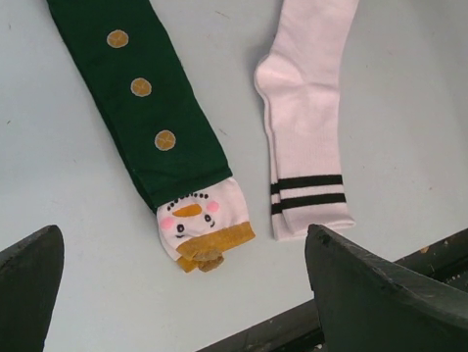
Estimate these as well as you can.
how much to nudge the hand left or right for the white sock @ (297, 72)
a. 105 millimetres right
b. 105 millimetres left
a

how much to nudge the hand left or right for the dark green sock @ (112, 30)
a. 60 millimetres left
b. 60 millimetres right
a

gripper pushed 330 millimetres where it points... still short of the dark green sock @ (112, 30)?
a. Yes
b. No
b

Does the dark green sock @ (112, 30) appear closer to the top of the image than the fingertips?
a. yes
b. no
a

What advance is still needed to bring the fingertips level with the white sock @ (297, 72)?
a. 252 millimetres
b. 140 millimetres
a

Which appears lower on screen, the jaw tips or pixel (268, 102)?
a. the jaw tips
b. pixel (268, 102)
a

